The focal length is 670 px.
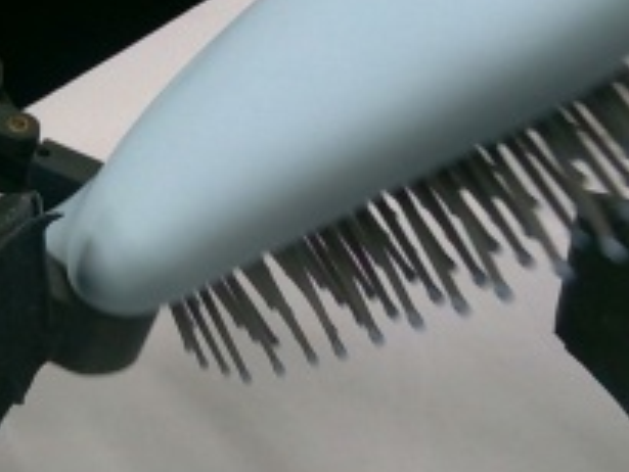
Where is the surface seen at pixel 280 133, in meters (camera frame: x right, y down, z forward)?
(-0.005, -0.013, 0.085)

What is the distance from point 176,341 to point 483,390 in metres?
0.111

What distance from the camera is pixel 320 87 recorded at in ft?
0.273

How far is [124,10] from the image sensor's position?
1.144m

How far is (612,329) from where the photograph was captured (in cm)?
9.4

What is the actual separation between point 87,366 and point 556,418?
0.415 ft

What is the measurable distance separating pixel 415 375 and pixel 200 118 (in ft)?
0.459

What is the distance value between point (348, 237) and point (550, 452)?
0.110 m

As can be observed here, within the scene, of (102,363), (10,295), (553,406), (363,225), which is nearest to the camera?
(10,295)

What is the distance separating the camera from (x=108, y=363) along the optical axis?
130mm

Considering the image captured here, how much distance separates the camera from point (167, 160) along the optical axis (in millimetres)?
92

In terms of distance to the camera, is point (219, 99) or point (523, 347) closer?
point (219, 99)

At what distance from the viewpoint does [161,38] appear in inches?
19.92

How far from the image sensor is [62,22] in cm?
107.5

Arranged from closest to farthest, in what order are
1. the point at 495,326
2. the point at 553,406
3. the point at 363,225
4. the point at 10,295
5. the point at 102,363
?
the point at 10,295
the point at 363,225
the point at 102,363
the point at 553,406
the point at 495,326

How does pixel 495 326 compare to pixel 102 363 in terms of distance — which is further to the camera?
pixel 495 326

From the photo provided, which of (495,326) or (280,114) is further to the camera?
(495,326)

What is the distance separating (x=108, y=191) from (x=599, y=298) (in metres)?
0.072

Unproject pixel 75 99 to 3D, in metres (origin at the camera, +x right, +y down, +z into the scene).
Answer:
(-0.172, -0.098, 0.459)

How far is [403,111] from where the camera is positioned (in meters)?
0.081

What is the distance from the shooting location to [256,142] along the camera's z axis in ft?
0.284

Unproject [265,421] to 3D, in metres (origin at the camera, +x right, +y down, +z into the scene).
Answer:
(-0.016, 0.058, 0.210)

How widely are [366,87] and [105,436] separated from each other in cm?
18.2
